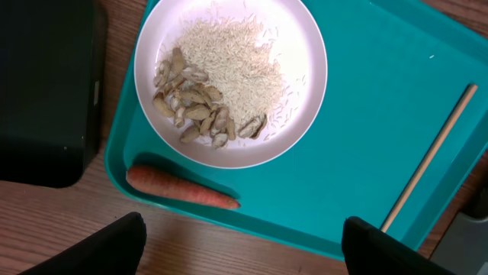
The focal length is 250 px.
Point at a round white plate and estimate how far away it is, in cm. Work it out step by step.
Pixel: (292, 31)
Opposite edges: (136, 84), (325, 84)
Size in the image = 325 − 136 = 189 px
Actual size ≈ 18.6 cm
Distance = focal length × actual size / size in the image = 250 × 18.6 / 189 = 24.6 cm
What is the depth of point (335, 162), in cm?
30.0
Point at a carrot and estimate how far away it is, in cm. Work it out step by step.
Pixel: (149, 180)
Opposite edges: (126, 173), (234, 209)
Size in the image = √((234 − 126)² + (209 − 173)²) = 114 px
Actual size ≈ 12.4 cm
Distance = focal length × actual size / size in the image = 250 × 12.4 / 114 = 27.2 cm
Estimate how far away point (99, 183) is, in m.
0.279
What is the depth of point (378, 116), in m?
0.289
